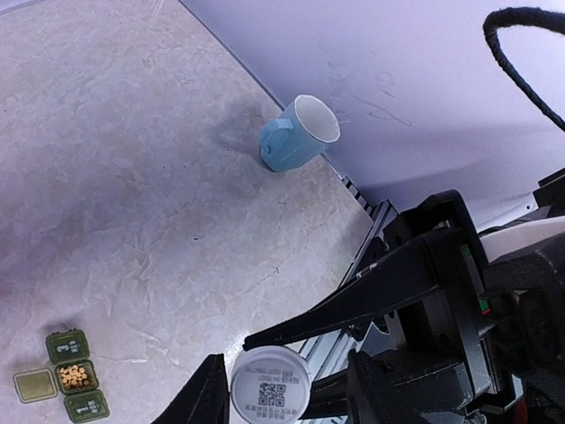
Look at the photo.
Question: At what distance from the camera does the spot at [45, 26] appear? Round it.
Answer: 33 cm

Question: the camera and the spot at [139, 59] more than 30 cm apart? Yes or no?
Answer: Yes

Question: Guess how far the spot at [218, 226] is from the lens. Round it.
Answer: 39 cm

